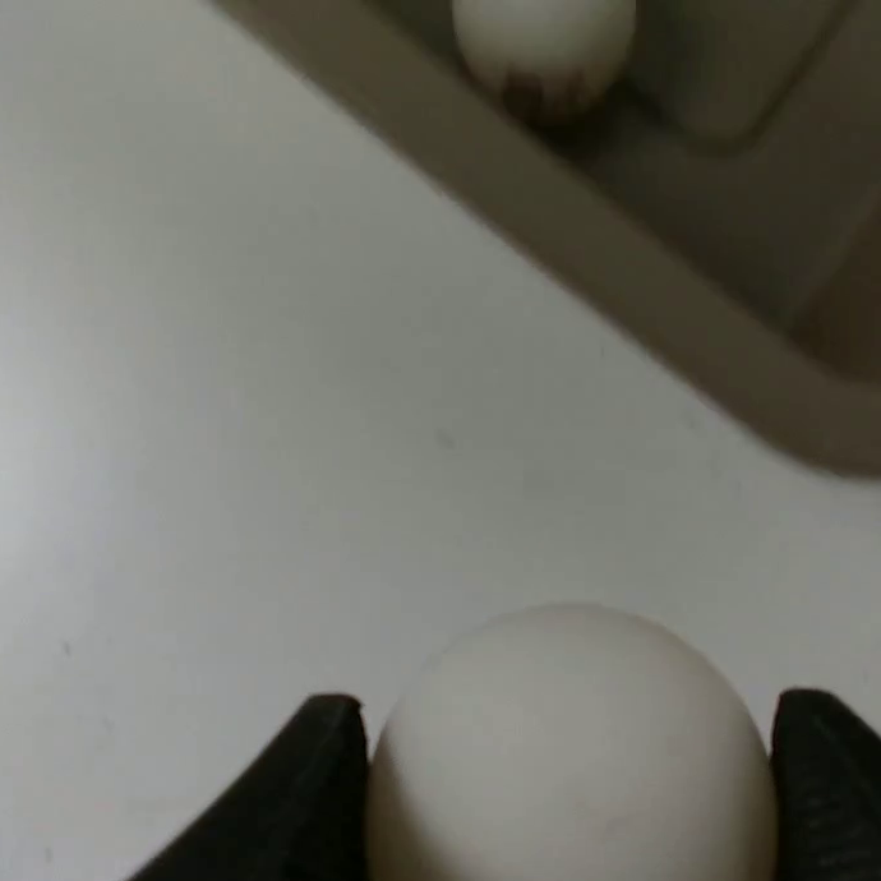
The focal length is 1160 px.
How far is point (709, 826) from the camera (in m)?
0.10
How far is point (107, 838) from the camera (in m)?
0.27
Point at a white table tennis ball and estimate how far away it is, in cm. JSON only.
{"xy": [573, 789], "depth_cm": 10.0}
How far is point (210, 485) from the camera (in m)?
0.27
